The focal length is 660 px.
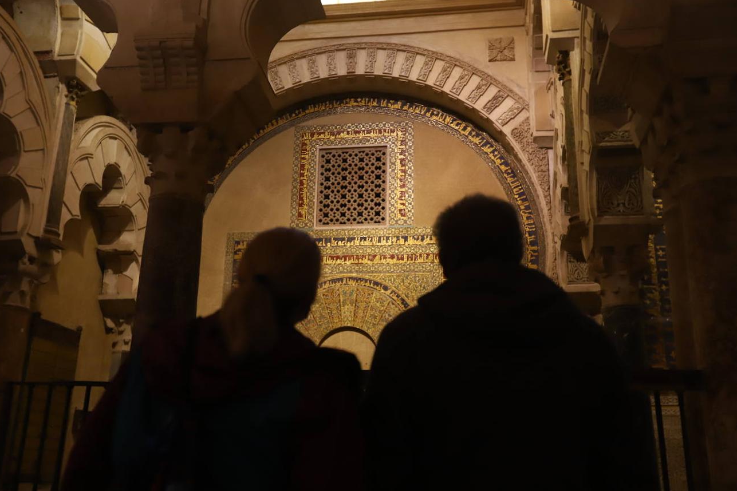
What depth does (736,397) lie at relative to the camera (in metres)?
2.80

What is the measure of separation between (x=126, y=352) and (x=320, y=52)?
15.7ft

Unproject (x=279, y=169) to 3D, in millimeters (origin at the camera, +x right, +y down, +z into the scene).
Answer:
(-1261, -1079, 9366)

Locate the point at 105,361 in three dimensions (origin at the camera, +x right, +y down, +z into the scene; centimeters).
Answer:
(-332, 146, 832)

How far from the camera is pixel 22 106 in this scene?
6226mm

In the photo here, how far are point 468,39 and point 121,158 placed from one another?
15.8 ft

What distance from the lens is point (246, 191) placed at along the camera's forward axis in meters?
9.33

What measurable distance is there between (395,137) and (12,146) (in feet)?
15.9

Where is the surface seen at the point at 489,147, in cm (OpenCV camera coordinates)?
(164, -133, 892)

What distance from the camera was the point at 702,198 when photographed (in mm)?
3139

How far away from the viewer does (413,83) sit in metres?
8.96

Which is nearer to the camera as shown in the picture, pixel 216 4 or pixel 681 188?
pixel 681 188

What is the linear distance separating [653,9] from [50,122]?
18.8 feet

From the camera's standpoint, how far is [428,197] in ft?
28.9

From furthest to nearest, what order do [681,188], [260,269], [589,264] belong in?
[589,264] > [681,188] > [260,269]

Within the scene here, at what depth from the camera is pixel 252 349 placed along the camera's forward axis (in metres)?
1.13

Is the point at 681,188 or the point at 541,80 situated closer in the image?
the point at 681,188

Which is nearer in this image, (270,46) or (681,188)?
(681,188)

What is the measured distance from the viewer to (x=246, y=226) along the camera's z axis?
30.0 ft

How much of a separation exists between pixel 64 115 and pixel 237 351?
6524mm

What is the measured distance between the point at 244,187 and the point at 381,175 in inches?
77.3

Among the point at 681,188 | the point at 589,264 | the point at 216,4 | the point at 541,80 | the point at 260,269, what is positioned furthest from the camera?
the point at 541,80

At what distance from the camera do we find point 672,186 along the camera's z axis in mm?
3436
